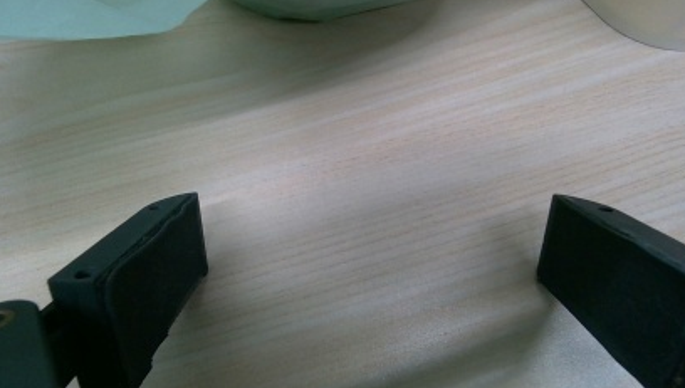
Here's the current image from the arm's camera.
[request] closer one? pixel 665,121 / pixel 559,215
[reply] Pixel 559,215.
[request] Distance of pixel 559,215 relative to pixel 19,69?
[reply] Approximately 18.2 centimetres.
[request] How long would a straight line from pixel 665,121 to pixel 217,98 be?
[reply] Approximately 15.2 centimetres.
[request] Pixel 42,257: less than 5.7 centimetres from camera? Yes or no?
[reply] No.
[request] What depth does the camera see pixel 19,69 at?
[reply] Approximately 13.2 centimetres.
